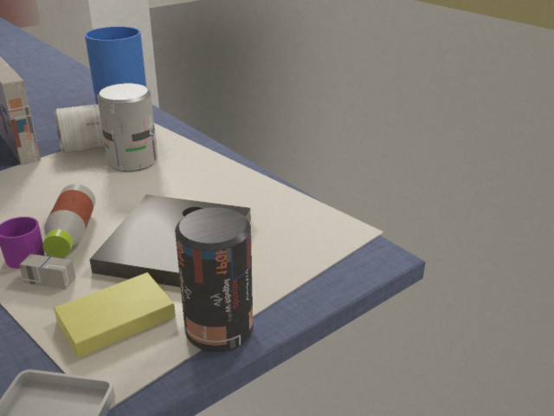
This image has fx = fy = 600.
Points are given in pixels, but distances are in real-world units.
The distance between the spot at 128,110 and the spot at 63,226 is 21.6 centimetres.
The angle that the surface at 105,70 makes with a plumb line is 0 degrees.
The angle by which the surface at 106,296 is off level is 0 degrees.
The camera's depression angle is 31 degrees.
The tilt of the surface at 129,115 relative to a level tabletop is 90 degrees.
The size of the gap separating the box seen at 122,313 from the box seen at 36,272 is 4.3 centimetres.
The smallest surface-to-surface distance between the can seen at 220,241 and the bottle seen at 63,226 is 17.3 centimetres.
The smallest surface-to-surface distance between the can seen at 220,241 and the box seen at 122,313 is 1.6 centimetres.
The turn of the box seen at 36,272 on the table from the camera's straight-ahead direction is 78 degrees.
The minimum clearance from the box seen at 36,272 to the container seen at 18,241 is 1.1 centimetres.
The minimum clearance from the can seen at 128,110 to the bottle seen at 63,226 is 11.5 centimetres.
